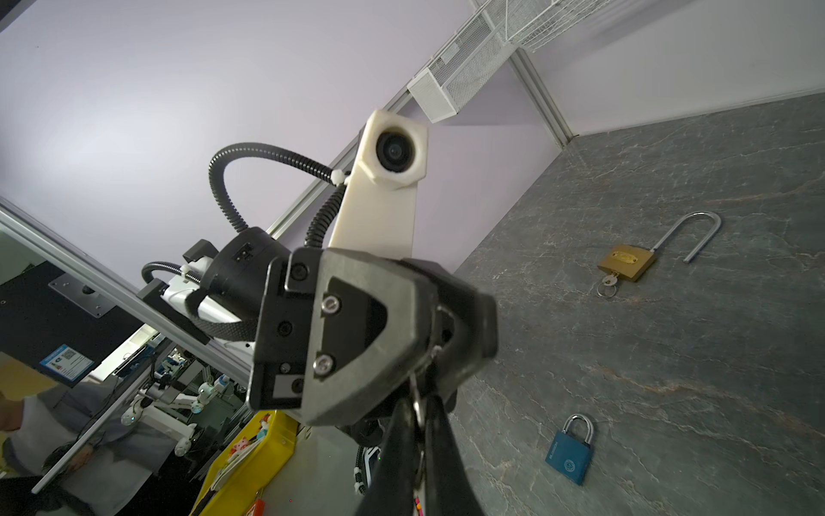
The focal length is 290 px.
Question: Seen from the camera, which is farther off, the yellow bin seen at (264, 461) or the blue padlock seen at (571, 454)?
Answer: the yellow bin

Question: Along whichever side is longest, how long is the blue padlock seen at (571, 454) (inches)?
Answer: 2.5 in

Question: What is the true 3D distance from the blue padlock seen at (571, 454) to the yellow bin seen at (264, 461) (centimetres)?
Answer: 71.5 cm

